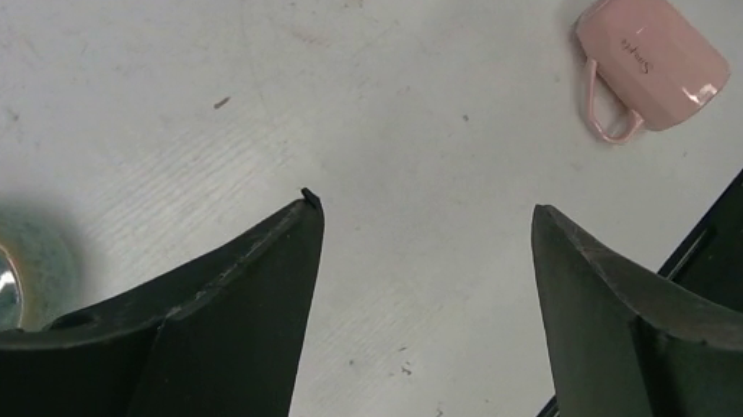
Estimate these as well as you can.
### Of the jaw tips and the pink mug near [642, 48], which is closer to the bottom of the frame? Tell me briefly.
The jaw tips are nearer the bottom of the frame than the pink mug near [642, 48].

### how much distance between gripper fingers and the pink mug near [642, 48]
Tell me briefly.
From the end effector fingertips to the pink mug near [642, 48] it is 35.5 cm.

